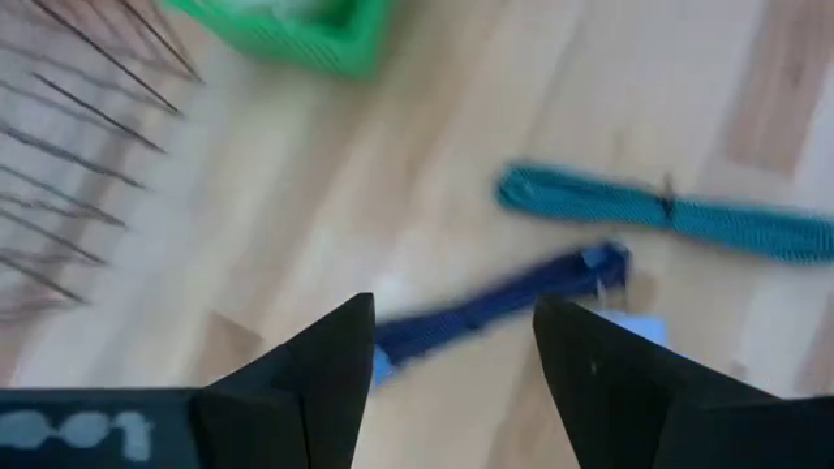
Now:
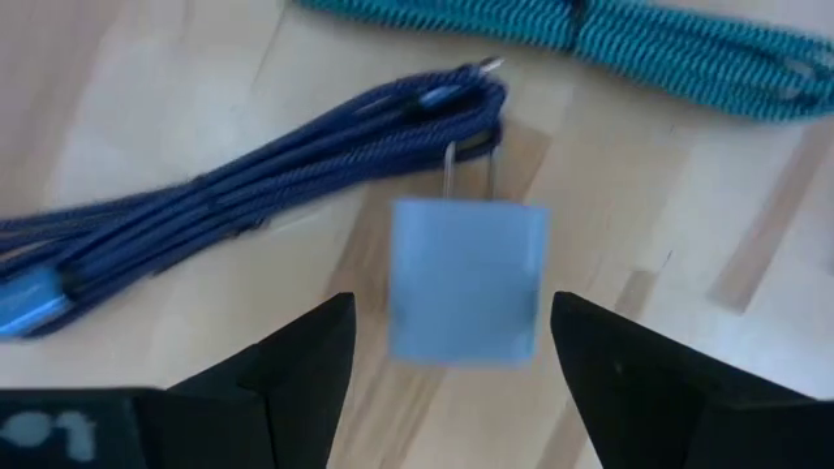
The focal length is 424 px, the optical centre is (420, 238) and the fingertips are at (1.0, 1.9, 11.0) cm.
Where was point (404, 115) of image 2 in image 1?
[572, 267]
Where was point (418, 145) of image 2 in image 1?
[582, 283]
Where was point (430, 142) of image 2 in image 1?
[589, 281]
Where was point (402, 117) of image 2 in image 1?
[571, 268]
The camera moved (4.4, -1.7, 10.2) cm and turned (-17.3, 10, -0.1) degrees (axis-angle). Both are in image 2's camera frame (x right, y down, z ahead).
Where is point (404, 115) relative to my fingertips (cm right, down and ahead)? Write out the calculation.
Match in image 1: (572, 267)
Lens distortion: small
Corrected for the turn = (572, 267) rotated by (17.3, -10, 0.1) degrees = (495, 139)
Shift in x = 495 − 404 = 91 px
Pixels from centre = 495 − 420 = 75 px
Depth = (focal length × move right − pixels from centre × move ahead) / shift = (424 × 4.4 − 75 × 10.2) / 91 = (1865.6 − 765) / 91 = 1100.6 / 91 = 12.1 cm
Right of the camera = (x − centre x) × depth / focal length = (404 − 420) × 12.1 / 424 = -0.5 cm
Down from the camera = (y − centre y) × depth / focal length = (115 − 238) × 12.1 / 424 = -3.5 cm
Offset = (right, down, depth) − fingertips = (-0.5, -3.5, 12.1) − (1.0, 1.9, 11.0) = (-1.5, -5.4, 1.1) cm
If I closed now, would that point be between the fingertips? no
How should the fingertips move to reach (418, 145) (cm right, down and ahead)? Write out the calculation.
Match in image 1: (582, 283)
Lens distortion: small
Corrected for the turn = (582, 283) rotated by (17.3, -10, 0.1) degrees = (503, 155)
Shift in x = 503 − 418 = 85 px
Pixels from centre = 503 − 420 = 83 px
Depth = (focal length × move right − pixels from centre × move ahead) / shift = (424 × 4.4 − 83 × 10.2) / 85 = (1865.6 − 846.6) / 85 = 1019 / 85 = 12.0 cm
Right of the camera = (x − centre x) × depth / focal length = (418 − 420) × 12.0 / 424 = -0.1 cm
Down from the camera = (y − centre y) × depth / focal length = (145 − 238) × 12.0 / 424 = -2.6 cm
Offset = (right, down, depth) − fingertips = (-0.1, -2.6, 12.0) − (1.0, 1.9, 11.0) = (-1.1, -4.5, 1.0) cm
If I closed now, would that point be between the fingertips? no
